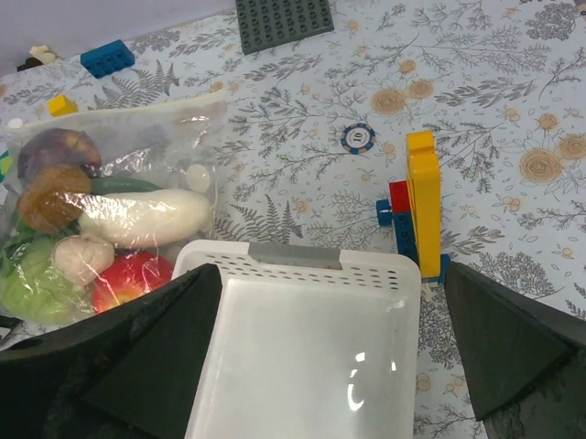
Measure how far the white radish @ (142,219) and the food @ (139,272) are from each other. [m] No need to be exact.

Roughly 0.05 m

